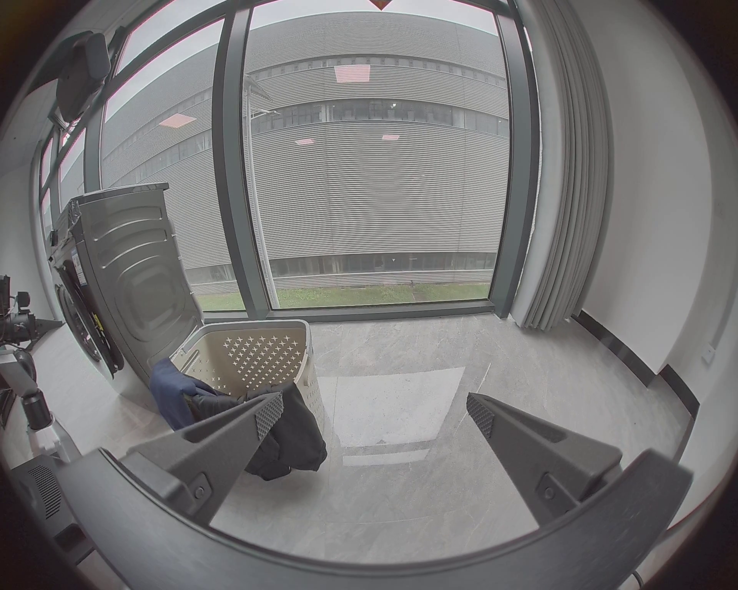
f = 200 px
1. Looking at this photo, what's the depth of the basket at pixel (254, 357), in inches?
22.7 inches
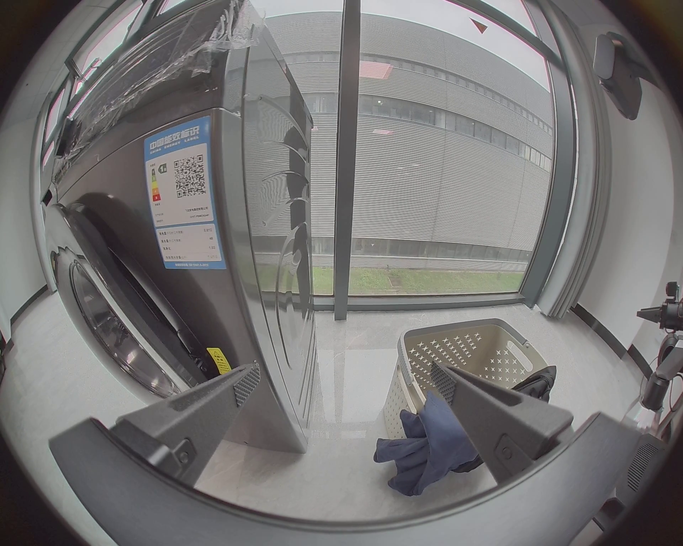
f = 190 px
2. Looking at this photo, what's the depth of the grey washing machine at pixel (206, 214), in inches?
4.2 inches
